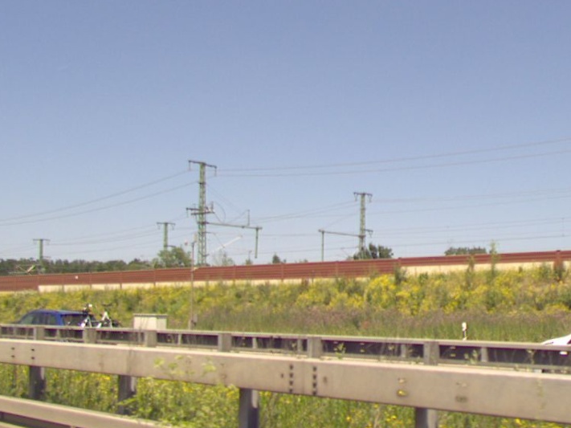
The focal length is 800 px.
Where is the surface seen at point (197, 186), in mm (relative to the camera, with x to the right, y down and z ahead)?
(-8149, -2419, 77868)

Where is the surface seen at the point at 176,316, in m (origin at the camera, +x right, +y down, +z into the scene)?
(-6.95, 6.52, 52.48)

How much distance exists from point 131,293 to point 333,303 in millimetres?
23129

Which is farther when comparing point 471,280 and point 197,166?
point 197,166

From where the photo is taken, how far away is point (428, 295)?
39.1 m

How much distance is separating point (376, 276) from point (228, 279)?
15.4 metres

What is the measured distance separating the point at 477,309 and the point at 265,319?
39.0ft

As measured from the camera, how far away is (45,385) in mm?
8549

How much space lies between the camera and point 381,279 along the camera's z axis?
143ft

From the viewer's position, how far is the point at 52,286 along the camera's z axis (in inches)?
2991

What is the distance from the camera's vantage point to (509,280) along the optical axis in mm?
36399

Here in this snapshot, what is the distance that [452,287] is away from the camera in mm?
38301

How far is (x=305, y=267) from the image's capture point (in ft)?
165

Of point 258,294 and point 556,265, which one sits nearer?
point 556,265

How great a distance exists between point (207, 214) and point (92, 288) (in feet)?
42.6

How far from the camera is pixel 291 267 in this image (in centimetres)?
5124

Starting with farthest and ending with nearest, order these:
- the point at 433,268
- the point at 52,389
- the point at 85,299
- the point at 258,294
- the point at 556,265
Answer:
1. the point at 85,299
2. the point at 258,294
3. the point at 433,268
4. the point at 556,265
5. the point at 52,389

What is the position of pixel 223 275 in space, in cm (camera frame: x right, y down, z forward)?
(-419, 420, 5661)

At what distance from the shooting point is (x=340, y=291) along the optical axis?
45035 millimetres

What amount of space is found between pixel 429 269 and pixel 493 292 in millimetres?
7361

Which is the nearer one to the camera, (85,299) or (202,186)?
(85,299)

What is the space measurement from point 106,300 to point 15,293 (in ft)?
70.5

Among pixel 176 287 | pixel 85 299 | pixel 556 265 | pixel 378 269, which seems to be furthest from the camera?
pixel 85 299
